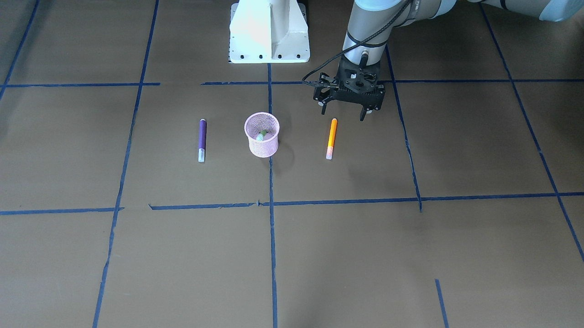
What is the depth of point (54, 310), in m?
0.711
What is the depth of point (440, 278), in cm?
77.5
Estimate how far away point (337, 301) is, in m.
0.744
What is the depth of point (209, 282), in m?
0.750
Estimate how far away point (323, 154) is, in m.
0.898
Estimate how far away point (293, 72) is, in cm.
101.8
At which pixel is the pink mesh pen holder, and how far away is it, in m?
(262, 128), 0.901 m
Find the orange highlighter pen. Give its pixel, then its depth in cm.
(333, 127), 93.1 cm
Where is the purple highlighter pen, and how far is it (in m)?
(202, 138), 0.894 m
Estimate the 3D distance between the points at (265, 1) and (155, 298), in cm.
83.0
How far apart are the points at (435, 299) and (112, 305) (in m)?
0.756
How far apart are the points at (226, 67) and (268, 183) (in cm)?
42.8
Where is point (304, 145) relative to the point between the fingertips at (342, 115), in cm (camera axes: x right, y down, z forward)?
-8.4, 5.9, 16.2
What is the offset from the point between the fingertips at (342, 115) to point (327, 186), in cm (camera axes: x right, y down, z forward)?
-2.3, 17.5, 11.6
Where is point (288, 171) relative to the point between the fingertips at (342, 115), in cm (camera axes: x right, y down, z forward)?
-13.1, 13.4, 13.0
